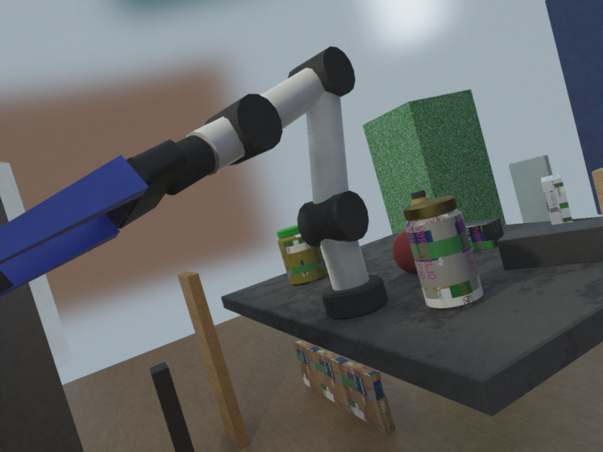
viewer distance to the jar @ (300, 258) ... 839 millimetres
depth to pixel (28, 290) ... 820 millimetres
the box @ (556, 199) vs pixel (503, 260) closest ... Pixel (503, 260)
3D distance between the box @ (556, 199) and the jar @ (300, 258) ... 450 millimetres
